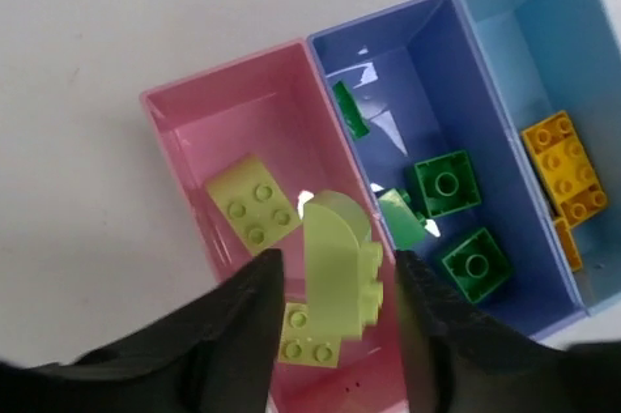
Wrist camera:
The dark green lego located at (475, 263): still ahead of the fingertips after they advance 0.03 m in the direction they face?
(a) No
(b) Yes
b
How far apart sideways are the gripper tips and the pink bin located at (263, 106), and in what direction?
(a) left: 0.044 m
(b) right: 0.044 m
a
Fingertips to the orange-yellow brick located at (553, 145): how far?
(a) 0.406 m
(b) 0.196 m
b
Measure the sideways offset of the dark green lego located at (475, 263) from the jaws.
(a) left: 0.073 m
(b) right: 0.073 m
b
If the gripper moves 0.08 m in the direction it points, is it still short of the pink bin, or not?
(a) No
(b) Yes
b
